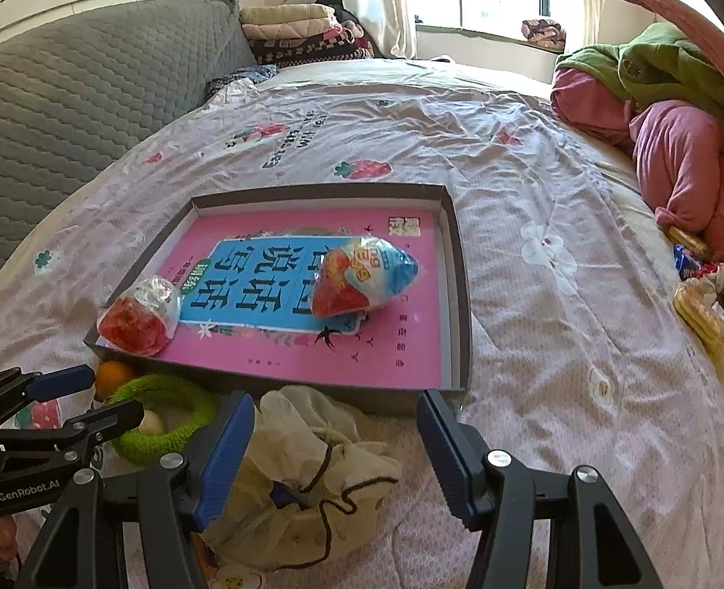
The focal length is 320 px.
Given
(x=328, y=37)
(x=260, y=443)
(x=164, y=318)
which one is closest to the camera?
(x=260, y=443)

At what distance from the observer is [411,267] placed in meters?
0.215

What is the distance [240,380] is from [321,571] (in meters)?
0.121

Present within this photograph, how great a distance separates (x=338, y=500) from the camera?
0.116 metres

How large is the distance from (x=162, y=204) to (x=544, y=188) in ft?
1.755

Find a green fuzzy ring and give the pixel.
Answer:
(168,417)

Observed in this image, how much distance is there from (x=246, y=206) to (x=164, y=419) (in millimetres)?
259

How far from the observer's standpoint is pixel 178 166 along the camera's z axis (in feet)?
1.540

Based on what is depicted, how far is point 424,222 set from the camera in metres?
0.308

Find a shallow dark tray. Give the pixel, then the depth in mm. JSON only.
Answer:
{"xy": [461, 313], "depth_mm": 206}

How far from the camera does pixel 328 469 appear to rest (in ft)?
0.394

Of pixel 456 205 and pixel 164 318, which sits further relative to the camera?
pixel 456 205

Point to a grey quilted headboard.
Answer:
(27, 114)

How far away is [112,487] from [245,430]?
0.052 metres

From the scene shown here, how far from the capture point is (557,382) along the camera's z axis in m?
0.189

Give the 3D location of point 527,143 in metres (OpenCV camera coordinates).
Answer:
(0.291, -0.265, 0.460)

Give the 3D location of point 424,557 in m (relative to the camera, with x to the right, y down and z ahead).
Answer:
(0.035, 0.134, 0.122)

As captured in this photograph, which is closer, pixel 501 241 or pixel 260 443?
pixel 260 443

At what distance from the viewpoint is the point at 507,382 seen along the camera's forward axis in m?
0.195

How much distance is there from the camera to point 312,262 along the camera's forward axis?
283mm

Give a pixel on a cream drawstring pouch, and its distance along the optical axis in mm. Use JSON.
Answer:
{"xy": [303, 475], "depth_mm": 116}
